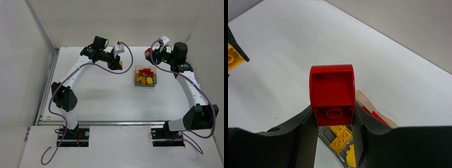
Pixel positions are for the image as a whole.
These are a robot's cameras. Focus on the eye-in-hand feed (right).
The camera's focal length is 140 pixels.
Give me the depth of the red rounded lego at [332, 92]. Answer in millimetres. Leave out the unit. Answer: 105
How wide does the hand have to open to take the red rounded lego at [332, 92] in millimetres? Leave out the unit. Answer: 33
